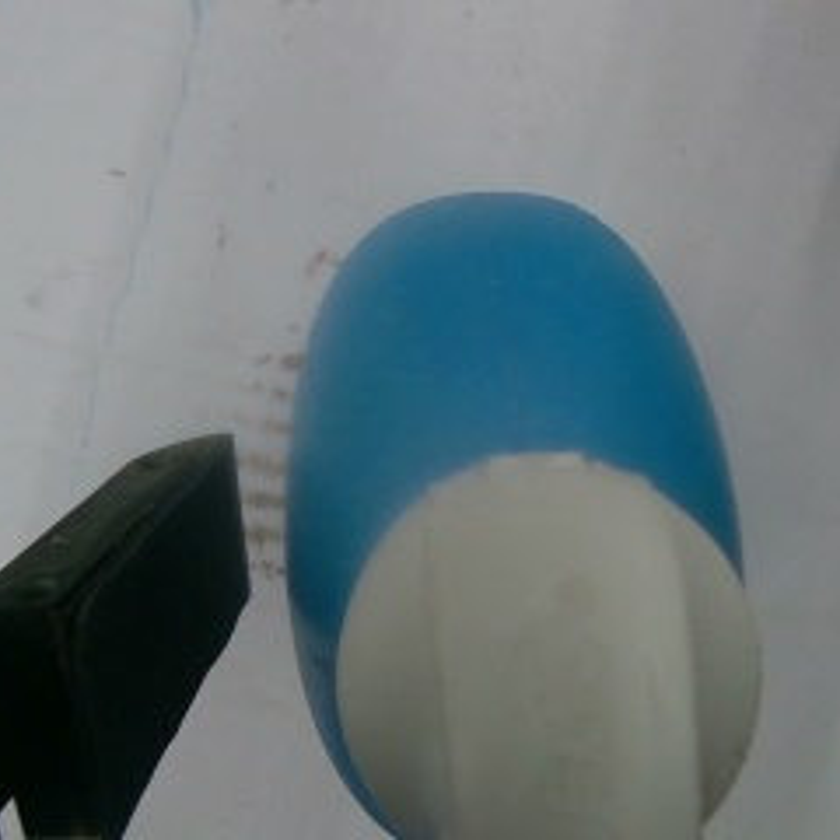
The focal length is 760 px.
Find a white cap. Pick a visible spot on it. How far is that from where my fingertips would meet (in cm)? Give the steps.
Where the fingertips would meet: at (541, 471), depth ≈ 11.4 cm
White cap: at (551, 649), depth ≈ 5.2 cm
Forward = object depth − fingertip depth = 5.2 − 11.4 = -6.2 cm
Right of the fingertips ≈ -0.5 cm
Down from the fingertips ≈ 0.8 cm
Distance = √(forward² + right² + down²) = √((-6.2)² + (-0.5)² + 0.8²) = 6.3 cm
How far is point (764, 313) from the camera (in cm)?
24.8
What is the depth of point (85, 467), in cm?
24.1
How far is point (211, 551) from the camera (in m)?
0.092
